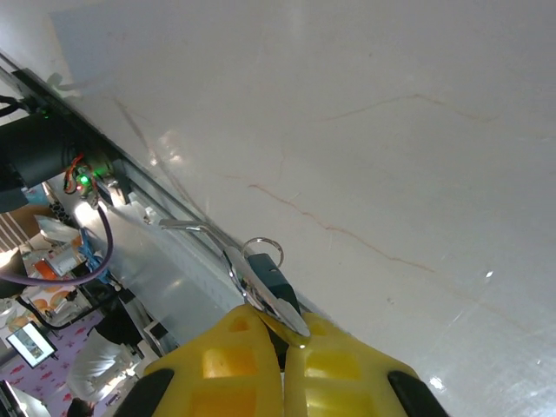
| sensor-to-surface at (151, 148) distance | 245 millimetres |
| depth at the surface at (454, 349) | 141 millimetres |
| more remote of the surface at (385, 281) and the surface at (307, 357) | the surface at (385, 281) |
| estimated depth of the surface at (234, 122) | 160 millimetres |
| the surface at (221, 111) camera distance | 162 millimetres |
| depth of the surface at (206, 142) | 188 millimetres |
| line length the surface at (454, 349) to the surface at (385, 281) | 39 millimetres |
